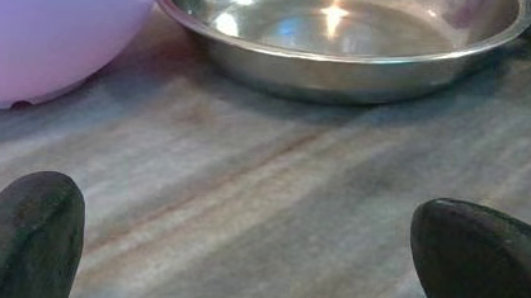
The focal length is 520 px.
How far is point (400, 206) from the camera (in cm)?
15.8
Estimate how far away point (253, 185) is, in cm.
16.5
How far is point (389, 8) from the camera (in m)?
0.260
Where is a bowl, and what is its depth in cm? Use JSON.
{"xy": [318, 18], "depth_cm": 25.3}
